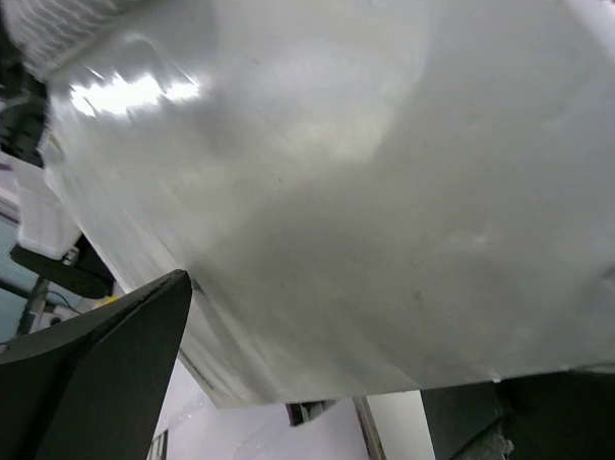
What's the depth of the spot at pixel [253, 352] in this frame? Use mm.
Depth: 143 millimeters.
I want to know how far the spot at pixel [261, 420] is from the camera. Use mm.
Approximately 684 millimeters.
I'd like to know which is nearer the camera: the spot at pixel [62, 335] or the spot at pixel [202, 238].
It's the spot at pixel [62, 335].
